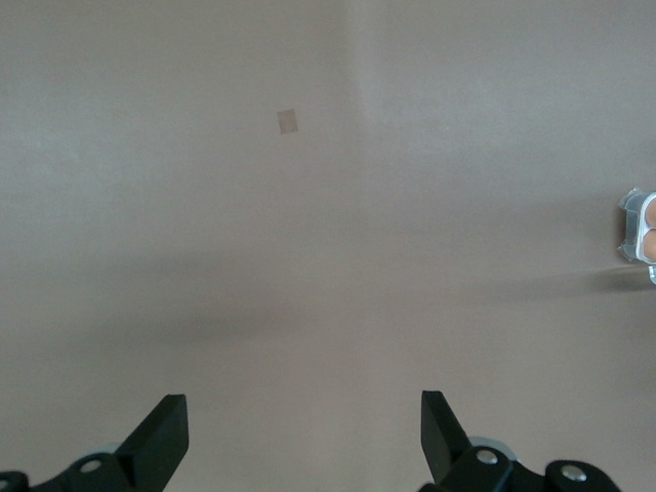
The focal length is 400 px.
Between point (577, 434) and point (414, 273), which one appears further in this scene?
point (577, 434)

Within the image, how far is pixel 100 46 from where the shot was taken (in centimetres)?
50.7

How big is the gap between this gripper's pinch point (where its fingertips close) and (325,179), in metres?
0.413

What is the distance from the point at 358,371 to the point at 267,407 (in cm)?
14.9

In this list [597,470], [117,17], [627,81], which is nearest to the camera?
[597,470]

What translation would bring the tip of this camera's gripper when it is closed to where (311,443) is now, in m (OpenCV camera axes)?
(-0.021, 0.238, 0.450)

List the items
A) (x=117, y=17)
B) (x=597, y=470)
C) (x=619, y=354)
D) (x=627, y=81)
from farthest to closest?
(x=619, y=354), (x=627, y=81), (x=117, y=17), (x=597, y=470)

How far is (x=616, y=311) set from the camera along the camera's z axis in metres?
0.593

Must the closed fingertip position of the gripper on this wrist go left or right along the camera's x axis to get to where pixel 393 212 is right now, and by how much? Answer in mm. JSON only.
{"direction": "right", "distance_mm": 97}

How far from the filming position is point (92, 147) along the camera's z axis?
0.528 meters

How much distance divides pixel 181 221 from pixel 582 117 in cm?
57.1

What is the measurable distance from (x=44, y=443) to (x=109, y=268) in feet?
0.981

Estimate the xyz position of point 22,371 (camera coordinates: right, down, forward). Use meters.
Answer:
(-0.455, 0.178, 0.580)

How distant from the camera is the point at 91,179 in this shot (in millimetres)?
536

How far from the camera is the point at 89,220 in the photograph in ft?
1.788

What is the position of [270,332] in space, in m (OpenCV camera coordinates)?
(-0.089, 0.120, 0.581)

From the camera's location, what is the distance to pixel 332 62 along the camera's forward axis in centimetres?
51.9

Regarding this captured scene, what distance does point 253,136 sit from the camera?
532 mm

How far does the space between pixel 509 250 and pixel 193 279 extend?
45.6cm

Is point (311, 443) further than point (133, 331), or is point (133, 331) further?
point (311, 443)

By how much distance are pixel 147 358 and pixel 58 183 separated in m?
0.272

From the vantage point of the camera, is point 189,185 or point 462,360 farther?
point 462,360

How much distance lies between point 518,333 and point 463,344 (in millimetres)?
84

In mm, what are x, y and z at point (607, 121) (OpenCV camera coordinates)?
(381, -178, 543)

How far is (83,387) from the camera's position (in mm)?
587

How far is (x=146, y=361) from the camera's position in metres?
0.583

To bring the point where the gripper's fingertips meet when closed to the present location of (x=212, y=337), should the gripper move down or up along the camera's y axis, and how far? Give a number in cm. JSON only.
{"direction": "down", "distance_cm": 6.5}
